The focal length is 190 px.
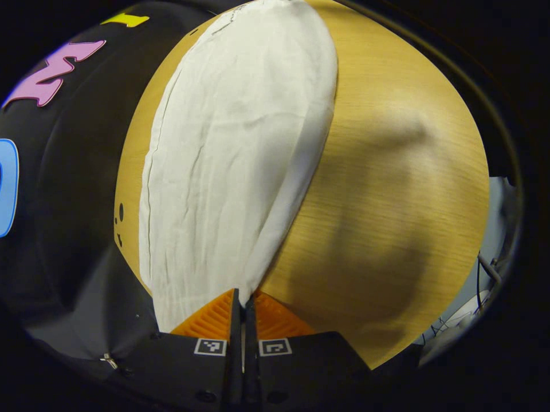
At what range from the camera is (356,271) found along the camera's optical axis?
9.2 centimetres

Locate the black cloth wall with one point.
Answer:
[67,201]

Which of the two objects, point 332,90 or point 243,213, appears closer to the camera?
point 332,90

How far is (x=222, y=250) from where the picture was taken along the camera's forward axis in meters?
0.150

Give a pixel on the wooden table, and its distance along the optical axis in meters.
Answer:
(394, 201), 0.082 meters

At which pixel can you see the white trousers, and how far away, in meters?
(234,160), 0.144 meters

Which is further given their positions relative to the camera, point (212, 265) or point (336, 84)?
point (212, 265)

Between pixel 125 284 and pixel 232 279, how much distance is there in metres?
0.577

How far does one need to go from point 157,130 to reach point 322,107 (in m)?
0.276

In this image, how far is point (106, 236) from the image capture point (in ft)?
1.376

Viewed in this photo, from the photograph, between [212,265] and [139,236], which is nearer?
[212,265]

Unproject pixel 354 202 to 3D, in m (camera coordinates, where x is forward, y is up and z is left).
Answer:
(0.094, 0.002, -0.044)

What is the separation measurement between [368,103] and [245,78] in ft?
0.397

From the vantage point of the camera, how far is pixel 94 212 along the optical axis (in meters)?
0.361

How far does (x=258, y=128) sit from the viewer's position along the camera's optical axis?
0.129m

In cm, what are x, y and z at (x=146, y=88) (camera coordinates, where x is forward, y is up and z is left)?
(35.4, 43.5, 37.8)

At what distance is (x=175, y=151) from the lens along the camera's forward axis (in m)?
0.197

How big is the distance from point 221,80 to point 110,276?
0.687 meters

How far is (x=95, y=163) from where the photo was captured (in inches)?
12.99

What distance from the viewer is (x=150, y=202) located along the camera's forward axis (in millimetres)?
236
